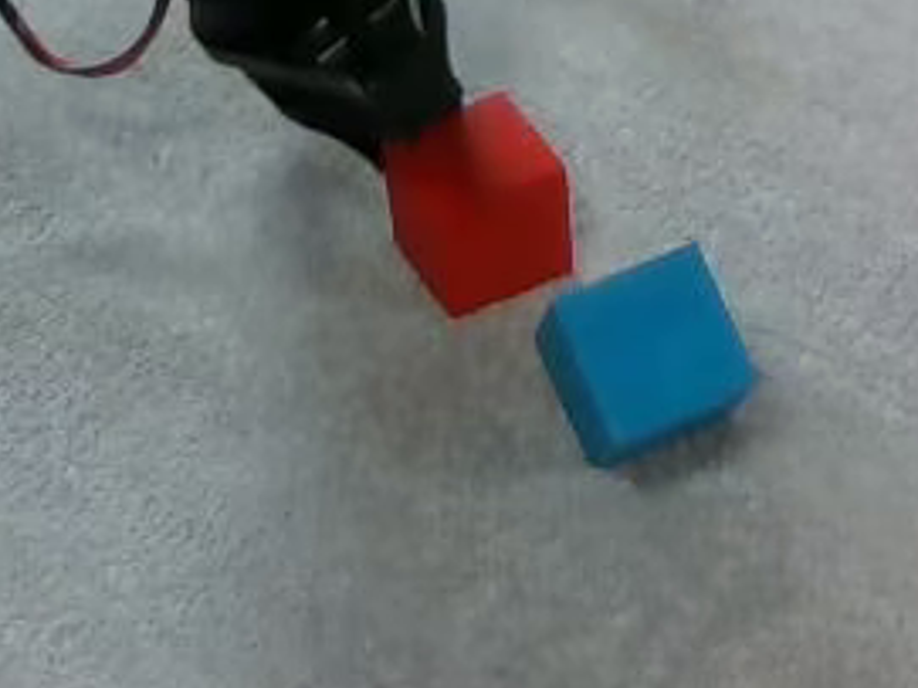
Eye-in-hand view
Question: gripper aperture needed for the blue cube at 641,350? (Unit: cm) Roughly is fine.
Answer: 5

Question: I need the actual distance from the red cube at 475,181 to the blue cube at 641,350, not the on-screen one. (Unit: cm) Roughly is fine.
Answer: 6

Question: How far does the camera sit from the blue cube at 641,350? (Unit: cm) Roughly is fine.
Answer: 51

